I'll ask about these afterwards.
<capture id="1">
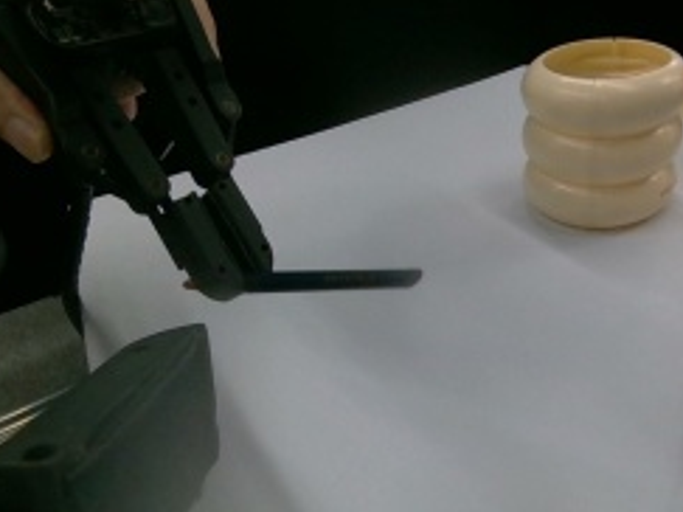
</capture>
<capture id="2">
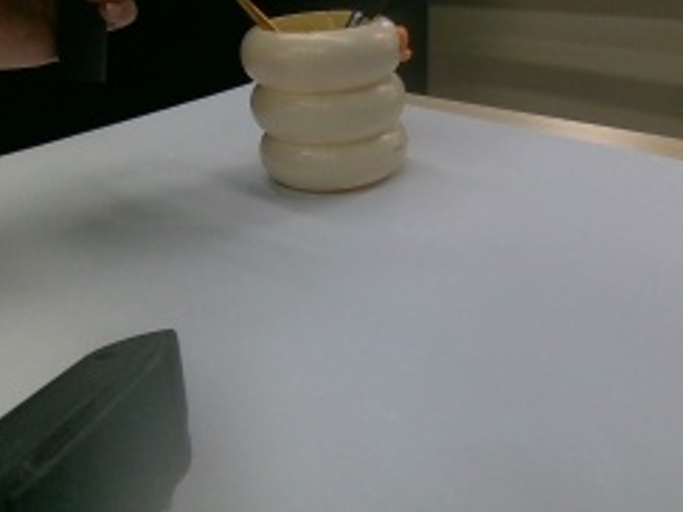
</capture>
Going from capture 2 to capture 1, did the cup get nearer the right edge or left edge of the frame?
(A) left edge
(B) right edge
B
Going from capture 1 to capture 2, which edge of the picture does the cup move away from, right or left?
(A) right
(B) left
A
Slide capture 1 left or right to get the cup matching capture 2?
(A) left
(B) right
A
